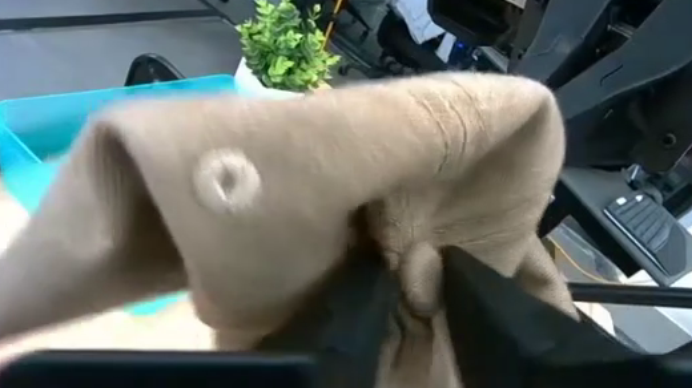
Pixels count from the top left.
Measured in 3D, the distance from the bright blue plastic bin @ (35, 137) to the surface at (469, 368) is 39 centimeters.
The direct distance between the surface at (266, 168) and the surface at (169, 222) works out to 2 centimeters.
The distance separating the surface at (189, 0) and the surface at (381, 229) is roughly 318 centimeters.
